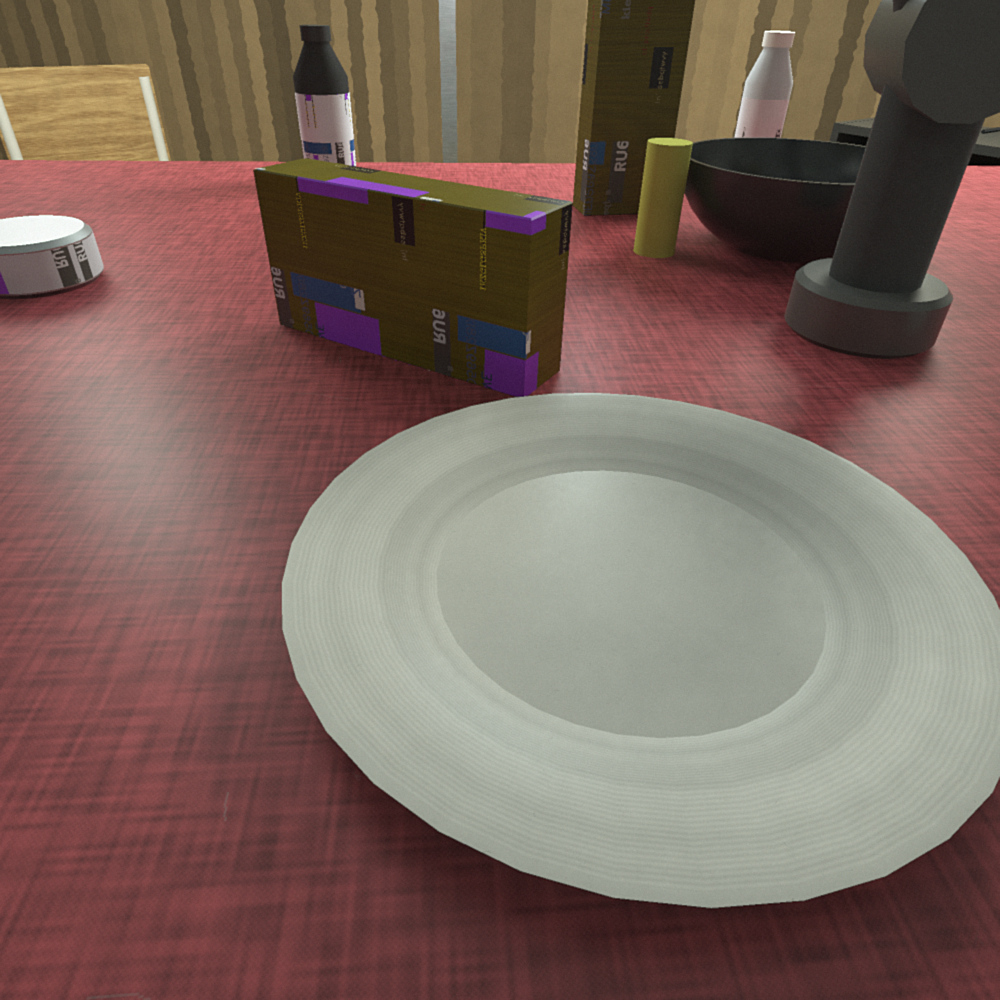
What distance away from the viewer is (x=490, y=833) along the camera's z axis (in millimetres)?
162

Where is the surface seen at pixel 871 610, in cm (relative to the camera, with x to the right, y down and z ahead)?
(12.5, 3.7, 23.4)

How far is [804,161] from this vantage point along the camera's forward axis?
25.31 inches

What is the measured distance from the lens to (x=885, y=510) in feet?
0.885

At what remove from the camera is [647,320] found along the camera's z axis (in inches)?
18.20

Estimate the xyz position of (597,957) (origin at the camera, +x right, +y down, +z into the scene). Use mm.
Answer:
(22, 102, 155)

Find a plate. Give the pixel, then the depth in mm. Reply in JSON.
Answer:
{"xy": [648, 649], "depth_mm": 224}

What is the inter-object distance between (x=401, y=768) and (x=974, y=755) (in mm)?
149

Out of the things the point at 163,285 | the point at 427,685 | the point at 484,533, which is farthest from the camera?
the point at 163,285

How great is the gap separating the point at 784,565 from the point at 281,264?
0.327 meters

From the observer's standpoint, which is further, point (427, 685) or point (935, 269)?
point (935, 269)

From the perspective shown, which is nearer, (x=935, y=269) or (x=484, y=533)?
(x=484, y=533)

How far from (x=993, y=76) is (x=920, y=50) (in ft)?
0.124

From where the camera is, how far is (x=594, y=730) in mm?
198

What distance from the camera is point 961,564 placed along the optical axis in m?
0.242

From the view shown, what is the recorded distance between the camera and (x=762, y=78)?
28.86 inches

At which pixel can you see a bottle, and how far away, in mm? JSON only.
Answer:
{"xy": [323, 99], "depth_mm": 714}

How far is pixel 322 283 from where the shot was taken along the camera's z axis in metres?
0.404

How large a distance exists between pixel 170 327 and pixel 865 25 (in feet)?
9.590
